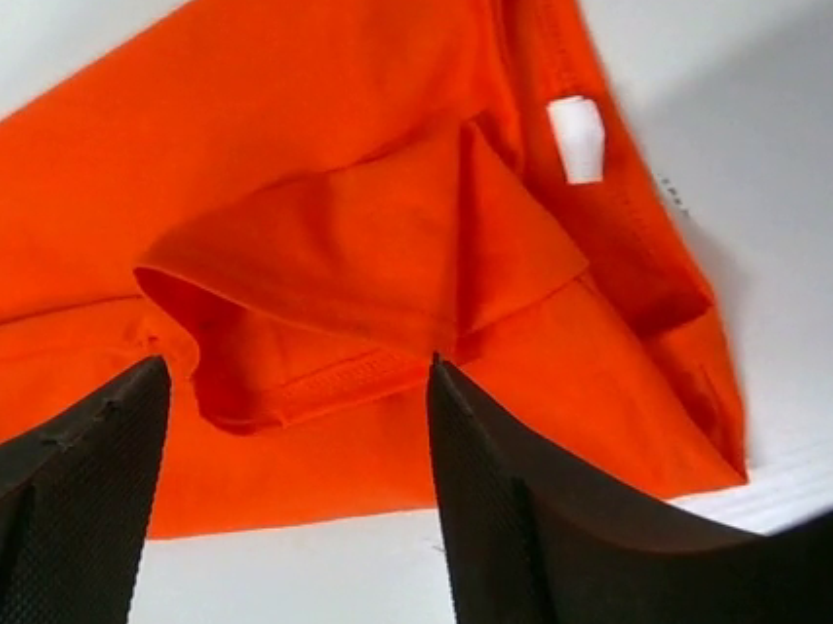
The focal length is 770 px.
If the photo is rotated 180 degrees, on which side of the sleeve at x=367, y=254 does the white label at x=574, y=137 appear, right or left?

left

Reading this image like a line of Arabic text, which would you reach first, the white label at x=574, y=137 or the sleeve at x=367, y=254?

the white label

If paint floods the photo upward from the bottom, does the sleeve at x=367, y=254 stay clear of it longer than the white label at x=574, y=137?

no

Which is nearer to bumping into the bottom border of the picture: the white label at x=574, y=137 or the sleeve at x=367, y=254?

the sleeve

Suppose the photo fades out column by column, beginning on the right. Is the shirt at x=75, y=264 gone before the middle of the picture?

no

